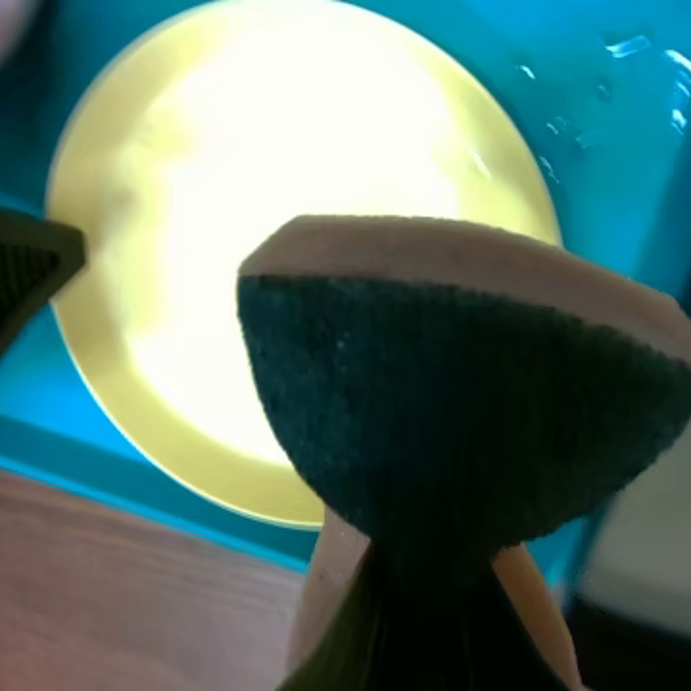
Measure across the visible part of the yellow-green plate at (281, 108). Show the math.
Real span ~ 18.5 cm
Edge pixels: (109, 418), (427, 40)
Span in the image = sqrt((427 - 109)**2 + (418 - 40)**2) = 494 px
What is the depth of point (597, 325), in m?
0.067
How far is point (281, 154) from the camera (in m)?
0.216
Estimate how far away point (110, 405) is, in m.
0.246
